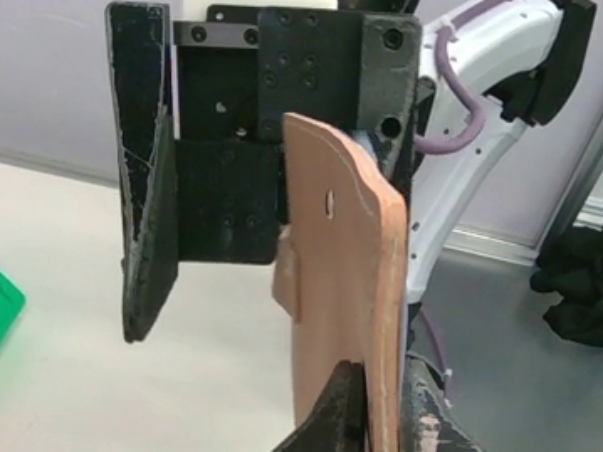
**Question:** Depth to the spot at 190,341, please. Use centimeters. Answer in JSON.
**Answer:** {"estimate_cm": 76.8}

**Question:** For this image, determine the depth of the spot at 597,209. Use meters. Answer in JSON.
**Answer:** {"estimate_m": 1.087}

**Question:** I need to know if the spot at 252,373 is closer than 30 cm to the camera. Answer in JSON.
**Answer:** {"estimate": false}

